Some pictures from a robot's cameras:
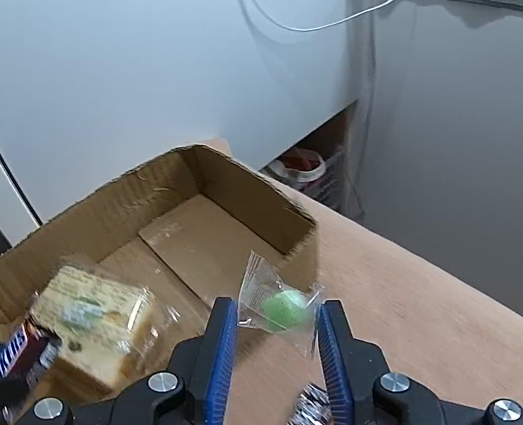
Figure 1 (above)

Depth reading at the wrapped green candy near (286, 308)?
Approximately 12.9 centimetres
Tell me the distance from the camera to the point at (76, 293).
Approximately 25.5 centimetres
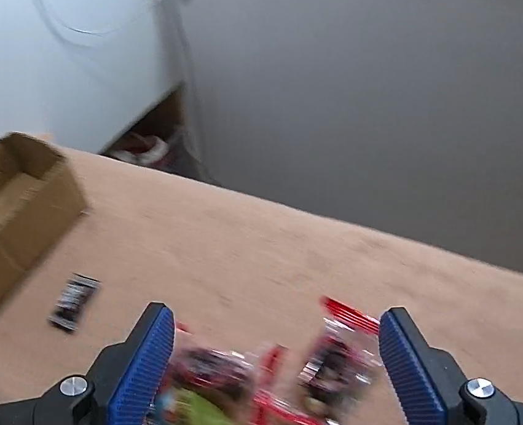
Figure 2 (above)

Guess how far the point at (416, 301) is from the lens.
Approximately 25.4 centimetres
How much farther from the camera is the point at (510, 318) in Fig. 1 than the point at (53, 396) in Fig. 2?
17.8 centimetres
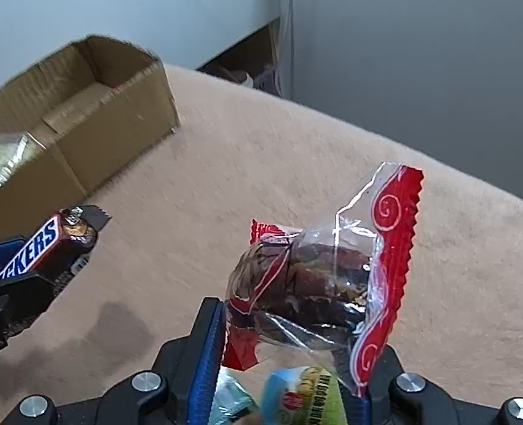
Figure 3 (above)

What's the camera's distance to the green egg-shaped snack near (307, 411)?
Approximately 14.6 centimetres
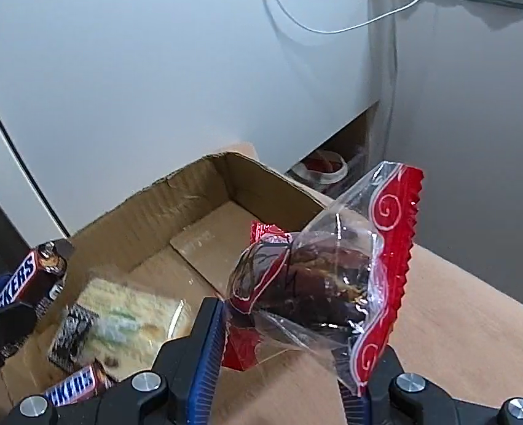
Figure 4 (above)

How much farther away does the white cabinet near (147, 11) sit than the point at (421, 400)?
Approximately 25.8 centimetres
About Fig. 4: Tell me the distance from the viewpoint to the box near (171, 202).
Approximately 34.0 centimetres
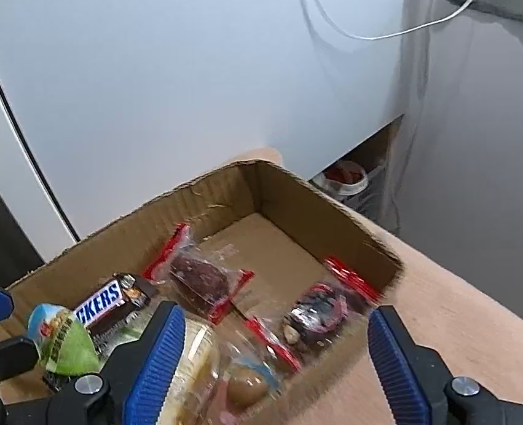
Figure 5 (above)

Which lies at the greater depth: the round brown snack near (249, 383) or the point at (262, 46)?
The point at (262, 46)
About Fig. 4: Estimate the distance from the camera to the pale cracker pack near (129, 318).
Approximately 24.7 centimetres
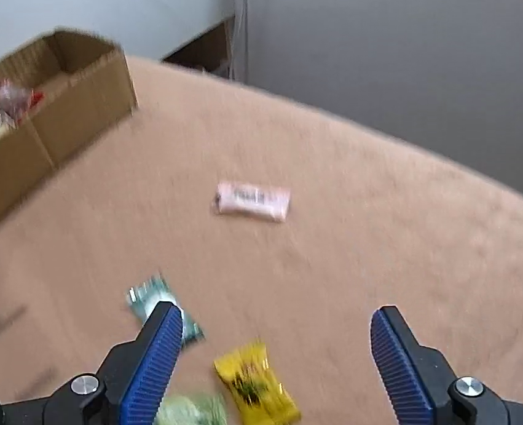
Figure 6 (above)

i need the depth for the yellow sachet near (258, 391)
Approximately 16.9 centimetres
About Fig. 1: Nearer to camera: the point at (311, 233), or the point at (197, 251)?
The point at (311, 233)
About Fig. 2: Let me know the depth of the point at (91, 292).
Approximately 28.8 centimetres
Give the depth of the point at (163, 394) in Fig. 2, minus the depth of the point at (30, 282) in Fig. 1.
-7.9 centimetres
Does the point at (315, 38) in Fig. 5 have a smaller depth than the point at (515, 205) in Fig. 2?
Yes
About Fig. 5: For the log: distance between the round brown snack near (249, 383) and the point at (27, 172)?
Approximately 24.4 centimetres
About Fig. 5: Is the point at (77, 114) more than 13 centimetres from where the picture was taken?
Yes
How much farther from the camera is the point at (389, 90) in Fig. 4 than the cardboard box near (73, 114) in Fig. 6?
43.2 centimetres
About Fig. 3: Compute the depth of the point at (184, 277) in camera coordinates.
Approximately 22.0 centimetres
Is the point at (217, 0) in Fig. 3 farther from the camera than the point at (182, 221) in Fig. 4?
Yes
